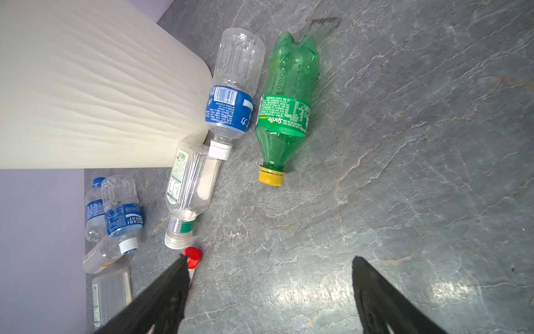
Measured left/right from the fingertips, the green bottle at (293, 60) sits twenty-eight millimetres to the right.
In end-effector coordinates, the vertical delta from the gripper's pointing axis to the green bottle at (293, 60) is eighty-seven millimetres up.
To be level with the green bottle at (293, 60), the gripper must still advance one hundred sixty-five millimetres.
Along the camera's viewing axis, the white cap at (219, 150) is two hundred sixty-four millimetres out.
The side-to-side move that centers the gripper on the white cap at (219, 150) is sixty-eight millimetres to the left.
